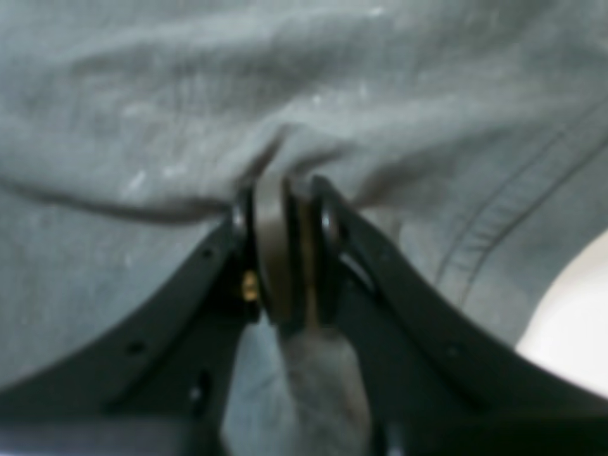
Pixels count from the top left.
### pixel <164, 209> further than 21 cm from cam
No

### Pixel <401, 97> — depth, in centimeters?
Roughly 11.0 cm

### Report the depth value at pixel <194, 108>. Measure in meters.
Roughly 0.116 m

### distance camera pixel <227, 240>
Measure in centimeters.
Roughly 8.8 cm

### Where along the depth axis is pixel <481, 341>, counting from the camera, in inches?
Roughly 2.3 in

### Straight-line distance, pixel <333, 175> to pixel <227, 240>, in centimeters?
Roughly 4.0 cm

